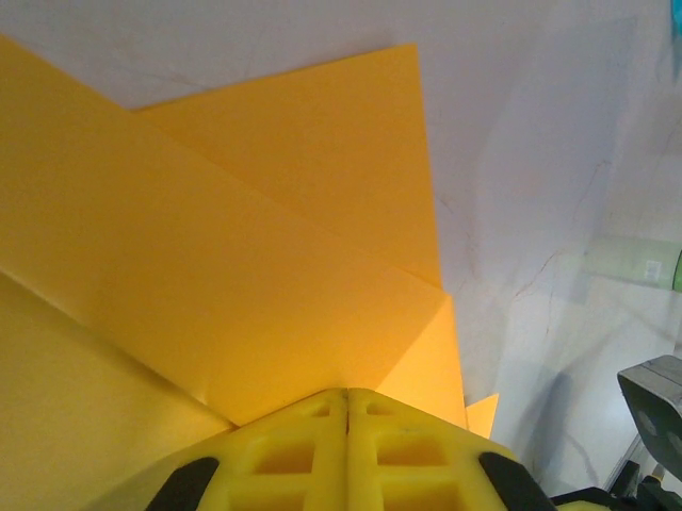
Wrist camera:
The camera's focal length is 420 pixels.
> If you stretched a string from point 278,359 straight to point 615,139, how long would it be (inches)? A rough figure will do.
8 in.
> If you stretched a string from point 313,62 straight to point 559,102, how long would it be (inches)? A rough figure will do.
4 in.
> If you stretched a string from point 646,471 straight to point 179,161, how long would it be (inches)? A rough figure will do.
24 in.
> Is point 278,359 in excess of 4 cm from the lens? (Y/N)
Y.
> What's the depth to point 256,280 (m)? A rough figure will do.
0.07 m.
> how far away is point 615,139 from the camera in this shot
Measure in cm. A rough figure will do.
20 cm.
